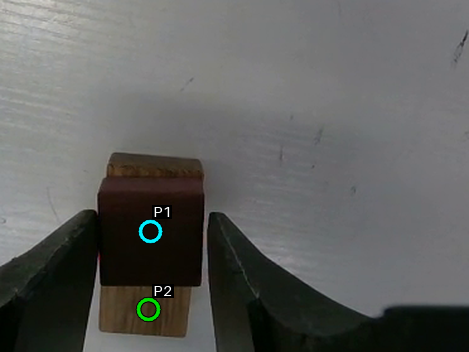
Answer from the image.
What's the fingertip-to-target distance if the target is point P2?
~32 millimetres.
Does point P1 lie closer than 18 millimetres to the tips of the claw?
Yes.
